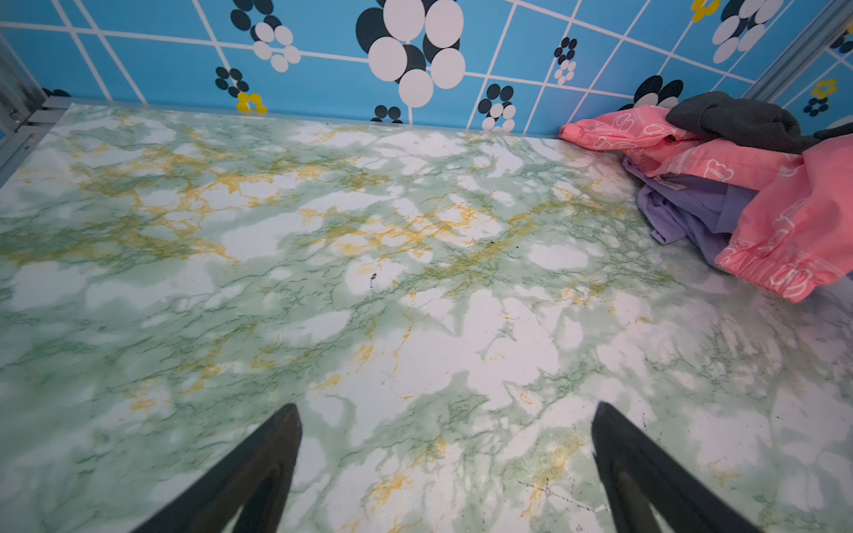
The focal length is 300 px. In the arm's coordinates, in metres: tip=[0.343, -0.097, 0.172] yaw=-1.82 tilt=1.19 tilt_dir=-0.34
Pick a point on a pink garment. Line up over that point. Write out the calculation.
Pink garment: pixel (789, 250)
Going straight down, the gripper lands at: (393, 477)
Gap right in the picture ≈ 0.368 m
Gap up in the picture ≈ 0.167 m
Picture right, in the arm's axes = (cos(yaw), sin(yaw)) = (cos(-1.82), sin(-1.82)) = (-0.247, -0.969)
Picture up, in the arm's axes = (-sin(yaw), cos(yaw)) = (0.969, -0.247)
Move = gap right × picture right + gap up × picture up = 0.368 × (-0.247, -0.969) + 0.167 × (0.969, -0.247) = (0.071, -0.398) m
Goal = tip + move = (0.343, -0.097) + (0.071, -0.398) = (0.414, -0.495) m
Distance to move = √(0.071² + (-0.398)²) = 0.404 m
Lined up before the move (within 0.02 m)? 0.404 ≥ 0.02, so no
